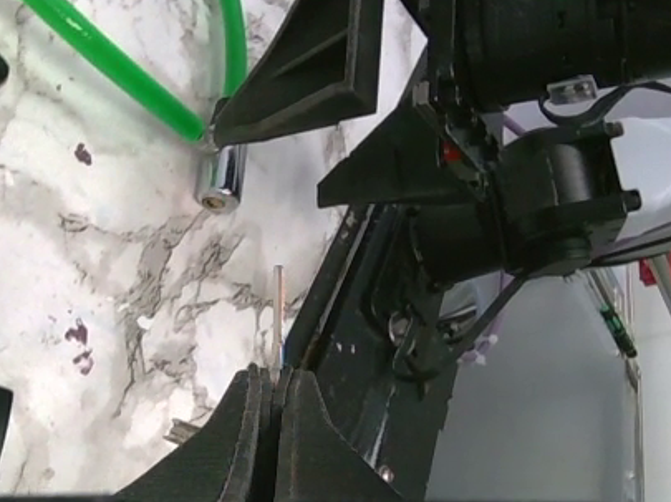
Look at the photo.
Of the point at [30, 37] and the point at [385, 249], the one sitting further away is the point at [385, 249].
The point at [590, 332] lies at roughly 83.1 cm from the camera.
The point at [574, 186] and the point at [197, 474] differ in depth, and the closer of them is the point at [197, 474].
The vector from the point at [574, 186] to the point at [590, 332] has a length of 48.9 cm.
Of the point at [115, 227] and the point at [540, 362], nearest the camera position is the point at [115, 227].
